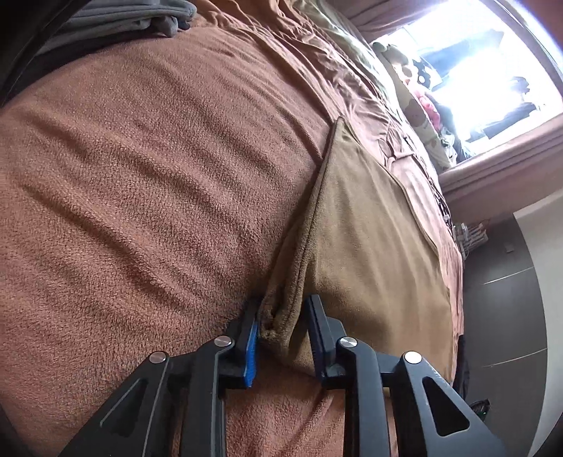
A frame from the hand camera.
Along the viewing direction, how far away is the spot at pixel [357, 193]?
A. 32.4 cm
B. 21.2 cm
B
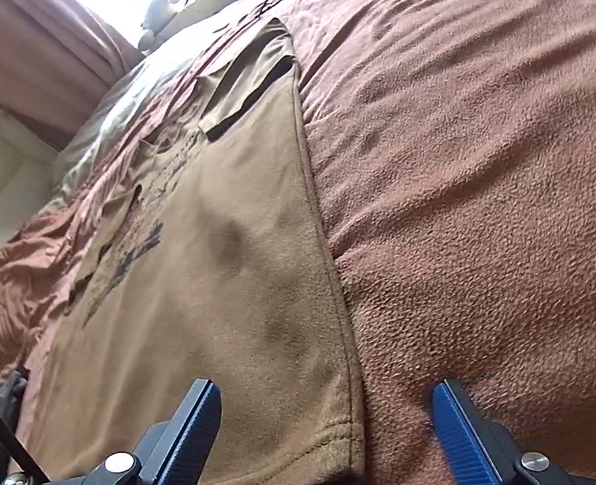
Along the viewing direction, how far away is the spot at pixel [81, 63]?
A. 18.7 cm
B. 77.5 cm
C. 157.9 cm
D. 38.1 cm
C
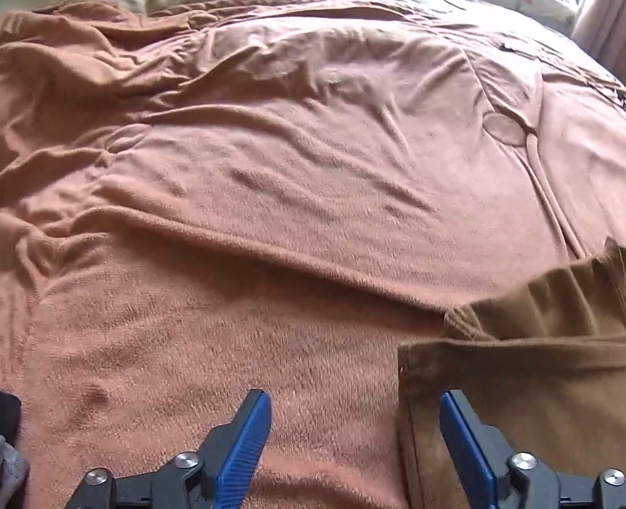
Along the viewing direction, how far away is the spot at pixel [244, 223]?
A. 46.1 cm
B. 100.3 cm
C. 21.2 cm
C
